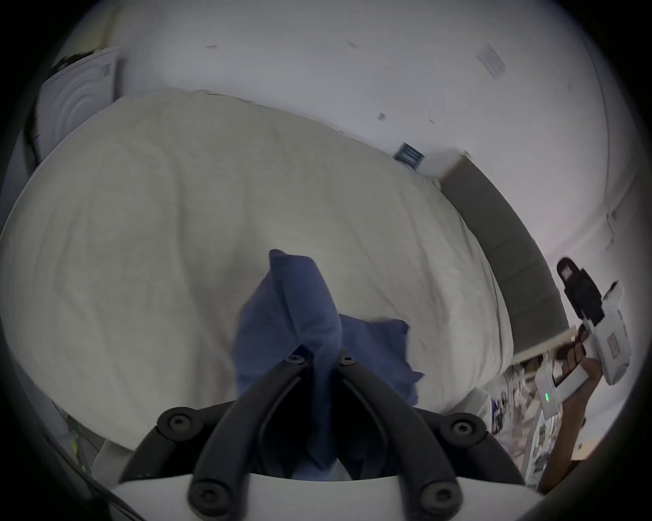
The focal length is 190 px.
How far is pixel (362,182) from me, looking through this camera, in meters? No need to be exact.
0.58 m
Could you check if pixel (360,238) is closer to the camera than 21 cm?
no
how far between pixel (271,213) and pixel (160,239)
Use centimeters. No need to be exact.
20 cm
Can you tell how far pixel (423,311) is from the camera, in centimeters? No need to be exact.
40 cm
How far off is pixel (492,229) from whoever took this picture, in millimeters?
704 mm
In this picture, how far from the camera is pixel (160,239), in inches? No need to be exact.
9 in
